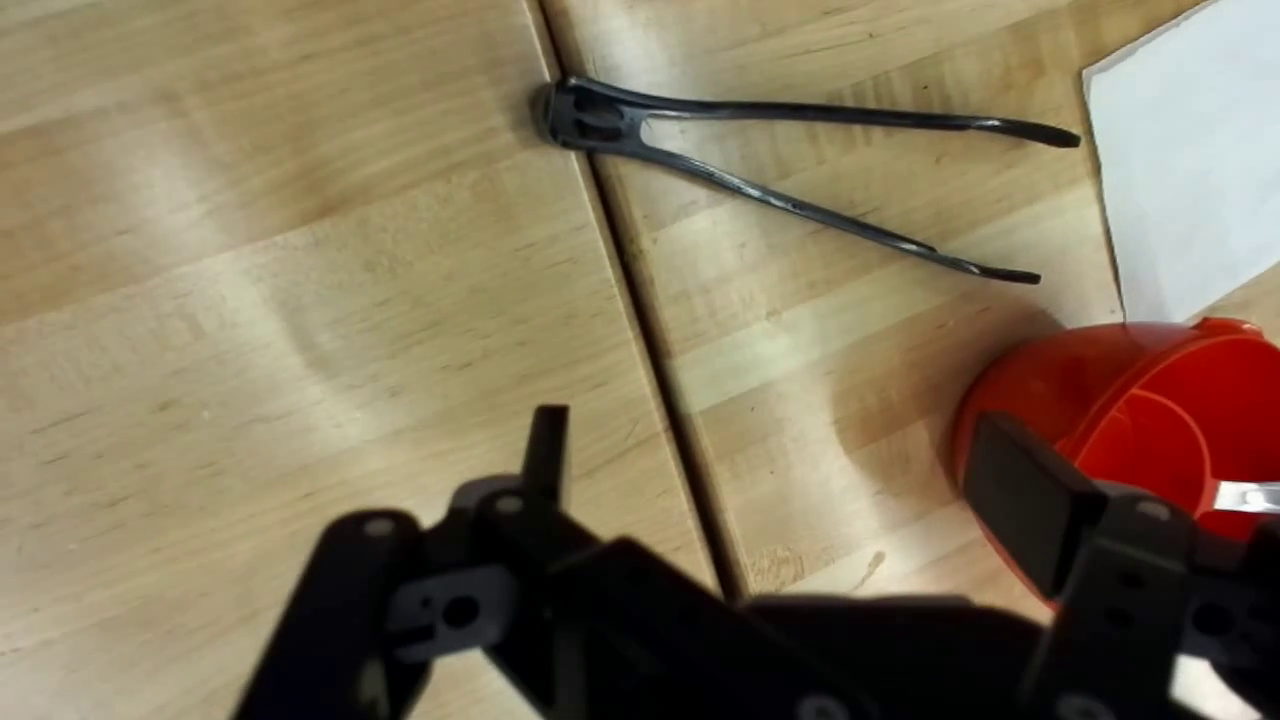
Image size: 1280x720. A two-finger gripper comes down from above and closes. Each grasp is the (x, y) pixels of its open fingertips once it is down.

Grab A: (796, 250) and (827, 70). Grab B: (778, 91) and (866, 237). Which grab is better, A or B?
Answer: A

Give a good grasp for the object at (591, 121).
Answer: [[813, 254], [836, 75]]

